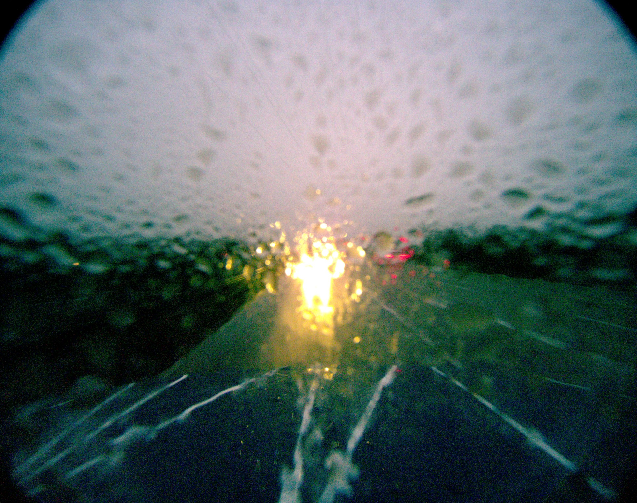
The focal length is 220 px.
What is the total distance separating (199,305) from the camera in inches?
268

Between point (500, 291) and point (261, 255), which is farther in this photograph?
point (261, 255)

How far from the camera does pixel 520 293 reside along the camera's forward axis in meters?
7.68

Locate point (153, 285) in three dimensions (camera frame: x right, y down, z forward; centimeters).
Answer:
(-604, 115, 816)

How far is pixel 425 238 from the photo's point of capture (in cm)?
5553

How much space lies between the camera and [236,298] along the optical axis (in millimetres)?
8328

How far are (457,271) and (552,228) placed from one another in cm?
3819

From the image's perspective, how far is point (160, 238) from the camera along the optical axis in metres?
45.7

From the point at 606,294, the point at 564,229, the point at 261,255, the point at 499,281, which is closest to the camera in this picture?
the point at 606,294

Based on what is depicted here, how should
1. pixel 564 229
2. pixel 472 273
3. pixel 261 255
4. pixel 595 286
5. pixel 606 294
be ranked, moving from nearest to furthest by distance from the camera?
1. pixel 606 294
2. pixel 595 286
3. pixel 472 273
4. pixel 261 255
5. pixel 564 229

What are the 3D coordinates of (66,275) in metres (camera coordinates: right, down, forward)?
(-74.77, 6.36, 65.99)

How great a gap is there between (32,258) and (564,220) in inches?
4926

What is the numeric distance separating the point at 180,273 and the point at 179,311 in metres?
5.21

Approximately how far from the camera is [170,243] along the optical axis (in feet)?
151

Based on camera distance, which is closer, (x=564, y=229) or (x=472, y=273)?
(x=472, y=273)

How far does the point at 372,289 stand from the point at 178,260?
839 centimetres

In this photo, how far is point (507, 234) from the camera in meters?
55.3

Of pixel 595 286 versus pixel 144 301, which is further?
pixel 595 286

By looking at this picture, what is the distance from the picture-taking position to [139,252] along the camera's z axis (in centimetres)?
4283

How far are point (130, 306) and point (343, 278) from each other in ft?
31.1

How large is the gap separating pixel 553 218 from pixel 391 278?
165 ft

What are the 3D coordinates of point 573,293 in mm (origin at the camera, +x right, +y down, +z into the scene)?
(8471, 1332, 7464)

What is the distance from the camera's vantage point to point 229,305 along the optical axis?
23.2 feet
